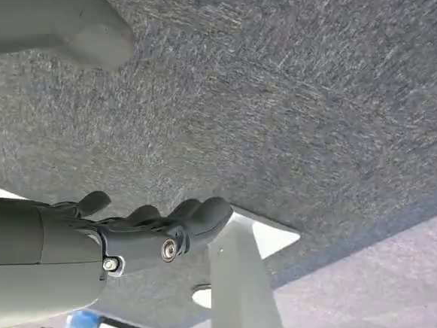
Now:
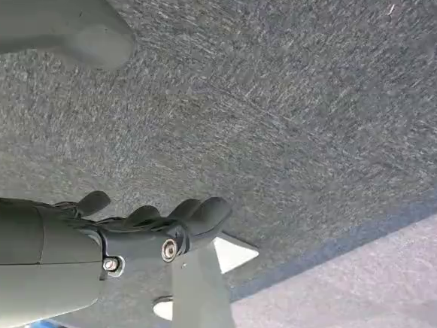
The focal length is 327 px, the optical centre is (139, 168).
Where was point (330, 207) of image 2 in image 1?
[379, 183]
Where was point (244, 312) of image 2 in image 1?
[287, 299]
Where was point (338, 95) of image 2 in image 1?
[385, 56]
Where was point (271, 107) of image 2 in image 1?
[307, 77]
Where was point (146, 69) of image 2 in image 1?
[170, 47]
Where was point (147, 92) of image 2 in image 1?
[173, 72]
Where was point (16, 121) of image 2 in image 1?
[44, 113]
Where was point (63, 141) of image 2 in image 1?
[91, 129]
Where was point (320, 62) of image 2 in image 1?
[361, 20]
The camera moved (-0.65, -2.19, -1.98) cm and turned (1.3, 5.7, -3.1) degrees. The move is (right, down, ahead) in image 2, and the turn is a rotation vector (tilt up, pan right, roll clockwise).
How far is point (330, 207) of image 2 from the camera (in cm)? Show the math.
In image 1: (379, 183)
Lens distortion: small
With the camera's turn undone = (379, 183) rotated by (-1.3, -5.7, 3.1) degrees = (331, 201)
Disparity in y = 201 − 207 = -6 px, too small to triangulate
Depth by eye ≈ 100.5 cm
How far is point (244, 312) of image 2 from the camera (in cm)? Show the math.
In image 1: (287, 299)
Lens distortion: small
With the camera's turn undone = (287, 299) rotated by (-1.3, -5.7, 3.1) degrees = (243, 309)
Disparity in y = 309 − 312 = -3 px, too small to triangulate
Depth by eye ≈ 166.3 cm
